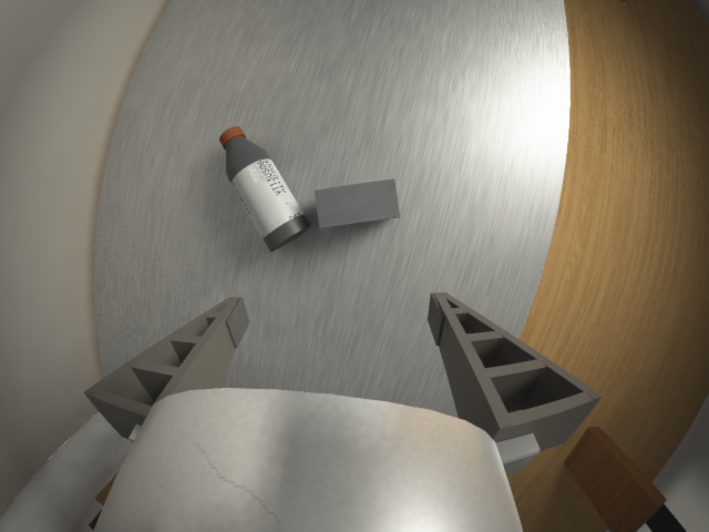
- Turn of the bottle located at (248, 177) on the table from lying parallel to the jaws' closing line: 60°
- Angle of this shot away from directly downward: 9°
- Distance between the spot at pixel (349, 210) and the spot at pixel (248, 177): 11 centimetres
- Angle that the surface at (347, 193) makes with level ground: 0°
